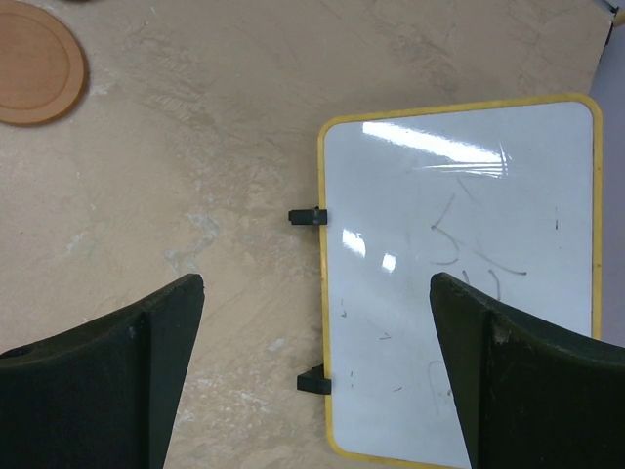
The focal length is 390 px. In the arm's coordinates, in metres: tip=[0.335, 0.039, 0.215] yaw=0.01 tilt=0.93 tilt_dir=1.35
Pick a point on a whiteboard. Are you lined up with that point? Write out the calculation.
Whiteboard: at (459, 265)
Spot straight below the gripper: (251, 257)
Offset right in the picture: about 0.153 m
Offset up in the picture: about -0.005 m
Picture right, in the arm's axes = (cos(yaw), sin(yaw)) = (cos(0.01), sin(0.01)) = (1.000, 0.010)
Picture up, in the arm's axes = (-sin(yaw), cos(yaw)) = (-0.010, 1.000)
Move = offset right * picture right + offset up * picture up = 0.153 * (1.000, 0.010) + (-0.005) * (-0.010, 1.000) = (0.153, -0.003) m
New position = tip + move = (0.335, 0.039) + (0.153, -0.003) = (0.488, 0.036) m
Distance to move = sqrt(0.153^2 + (-0.003)^2) = 0.153 m
Lined up (within 0.02 m)? 0.153 >= 0.02, so no
